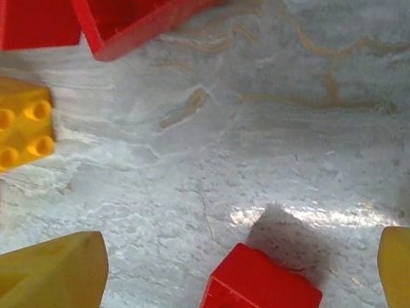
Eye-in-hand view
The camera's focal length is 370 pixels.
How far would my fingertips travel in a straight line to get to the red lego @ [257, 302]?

2.3 centimeters

